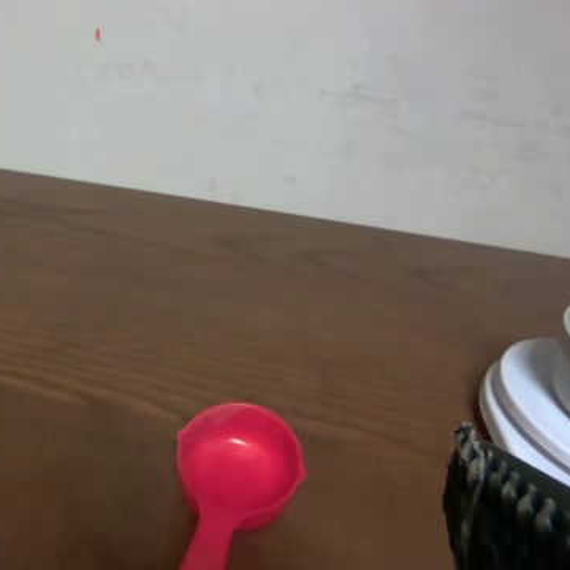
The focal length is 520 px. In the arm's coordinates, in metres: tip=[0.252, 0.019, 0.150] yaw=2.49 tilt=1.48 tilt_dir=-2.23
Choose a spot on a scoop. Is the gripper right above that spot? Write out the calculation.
Scoop: at (239, 466)
Spot straight below the gripper: below the image
Offset right in the image: about 0.035 m
Offset up in the image: about 0.132 m
Image right, in the arm's axes = (cos(yaw), sin(yaw)) = (cos(2.49), sin(2.49)) = (-0.795, 0.606)
Image up, in the arm's axes = (-sin(yaw), cos(yaw)) = (-0.606, -0.795)
Move = offset right * image right + offset up * image up = 0.035 * (-0.795, 0.606) + 0.132 * (-0.606, -0.795) = (-0.108, -0.084) m
New position = tip + move = (0.252, 0.019) + (-0.108, -0.084) = (0.144, -0.065) m
Length of the move = sqrt((-0.108)^2 + (-0.084)^2) = 0.137 m
Lined up (within 0.02 m)? 0.137 >= 0.02, so no
